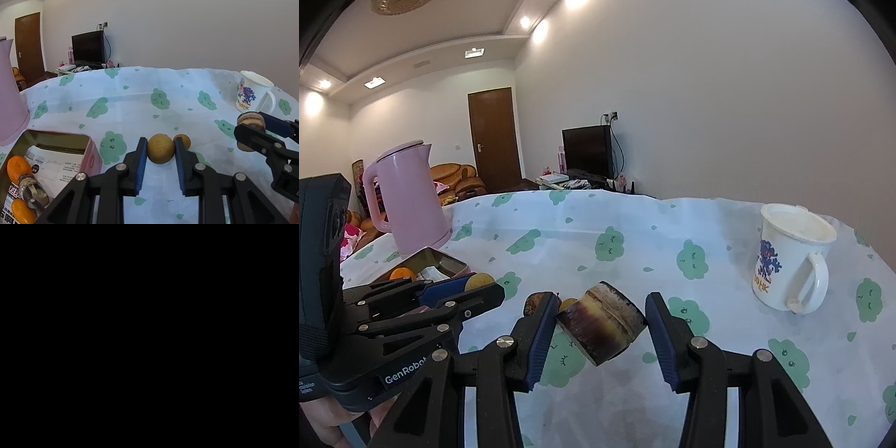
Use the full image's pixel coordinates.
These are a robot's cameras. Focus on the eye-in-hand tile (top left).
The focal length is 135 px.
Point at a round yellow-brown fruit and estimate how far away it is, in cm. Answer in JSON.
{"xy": [161, 151], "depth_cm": 10.4}
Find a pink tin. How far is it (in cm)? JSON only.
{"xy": [92, 150], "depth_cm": 14.1}
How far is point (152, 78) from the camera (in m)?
0.34
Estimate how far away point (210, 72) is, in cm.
37.4
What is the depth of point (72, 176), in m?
0.14
